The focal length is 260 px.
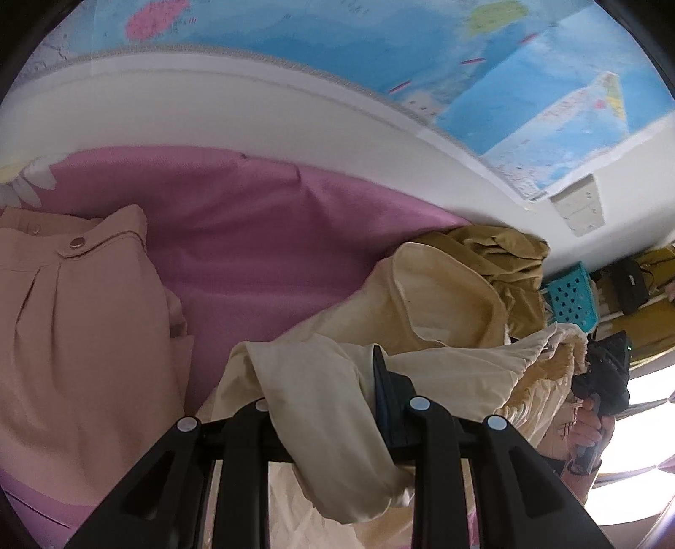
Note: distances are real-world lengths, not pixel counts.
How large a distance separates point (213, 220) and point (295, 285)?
100 mm

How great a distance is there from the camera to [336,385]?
8.3 centimetres

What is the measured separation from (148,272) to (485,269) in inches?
14.80

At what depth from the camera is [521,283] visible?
0.36m

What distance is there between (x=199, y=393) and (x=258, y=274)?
12.4 centimetres

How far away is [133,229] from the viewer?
0.15 meters

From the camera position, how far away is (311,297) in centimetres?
24.3

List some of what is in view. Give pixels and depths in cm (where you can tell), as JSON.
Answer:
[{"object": "map", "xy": [485, 76]}, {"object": "cream garment", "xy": [443, 296], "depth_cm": 25.2}]

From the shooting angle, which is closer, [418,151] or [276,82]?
[276,82]

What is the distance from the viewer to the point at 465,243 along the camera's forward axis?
0.31 meters

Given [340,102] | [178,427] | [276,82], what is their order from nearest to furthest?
1. [178,427]
2. [276,82]
3. [340,102]

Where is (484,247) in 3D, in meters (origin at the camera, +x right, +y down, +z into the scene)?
(0.206, -0.061, 0.320)

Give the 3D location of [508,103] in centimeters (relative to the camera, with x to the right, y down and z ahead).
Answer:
(13.4, -14.6, 12.8)

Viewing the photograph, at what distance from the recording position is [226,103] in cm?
12.5

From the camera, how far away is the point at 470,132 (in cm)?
16.7

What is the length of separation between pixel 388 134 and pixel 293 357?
175 mm

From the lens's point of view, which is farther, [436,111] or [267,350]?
[436,111]

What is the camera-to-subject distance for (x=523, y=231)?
35.7 cm
